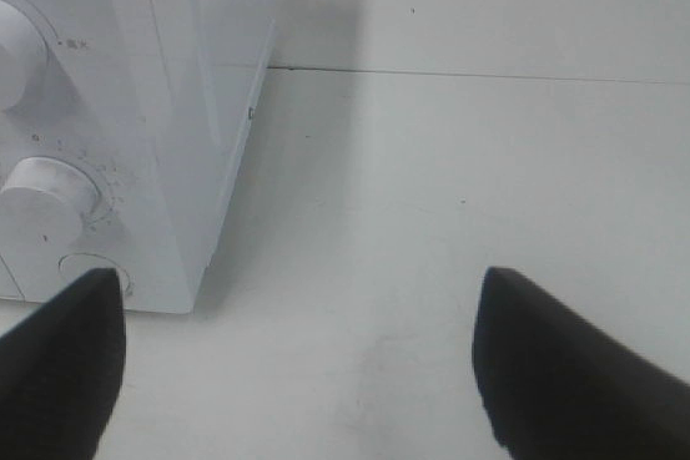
* **depth reading for the knobs @ (48, 195):** 25 centimeters
* **finger-to-microwave @ (34, 126) gap:** 17 centimeters
* **the knobs @ (48, 195) side relative to gripper (left/right):** Left
